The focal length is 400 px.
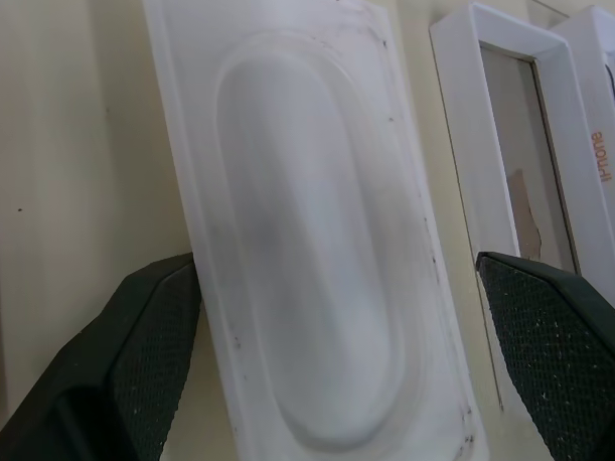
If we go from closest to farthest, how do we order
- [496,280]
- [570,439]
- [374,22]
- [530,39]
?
[570,439] → [496,280] → [374,22] → [530,39]

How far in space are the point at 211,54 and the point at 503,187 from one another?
0.12 m

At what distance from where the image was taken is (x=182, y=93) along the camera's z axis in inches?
3.90

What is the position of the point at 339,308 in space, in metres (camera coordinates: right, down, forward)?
(0.010, 0.023, 0.118)

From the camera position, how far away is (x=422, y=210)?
0.476ft

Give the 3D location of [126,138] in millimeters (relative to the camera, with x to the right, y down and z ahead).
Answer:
(-46, -23, 100)

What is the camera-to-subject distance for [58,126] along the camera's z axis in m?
0.09

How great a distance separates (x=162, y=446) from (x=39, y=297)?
4.4cm

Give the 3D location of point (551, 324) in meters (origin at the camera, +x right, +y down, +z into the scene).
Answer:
(0.045, 0.017, 0.072)

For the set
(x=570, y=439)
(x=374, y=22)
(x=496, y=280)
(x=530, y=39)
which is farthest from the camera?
(x=530, y=39)

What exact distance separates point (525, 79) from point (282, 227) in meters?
0.20

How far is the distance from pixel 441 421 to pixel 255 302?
0.08 metres

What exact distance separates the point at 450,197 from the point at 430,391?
0.08 m

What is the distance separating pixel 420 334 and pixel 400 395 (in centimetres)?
2.1

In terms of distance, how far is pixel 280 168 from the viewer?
11.4 cm

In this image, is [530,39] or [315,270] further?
[530,39]

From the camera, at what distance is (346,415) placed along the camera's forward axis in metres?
0.11

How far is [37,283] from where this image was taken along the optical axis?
0.284ft

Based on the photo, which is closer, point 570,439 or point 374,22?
point 570,439

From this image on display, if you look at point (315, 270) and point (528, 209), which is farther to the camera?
point (528, 209)

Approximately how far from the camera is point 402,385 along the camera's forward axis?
127 mm

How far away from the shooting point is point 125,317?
0.212ft

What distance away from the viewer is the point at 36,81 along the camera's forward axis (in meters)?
0.09
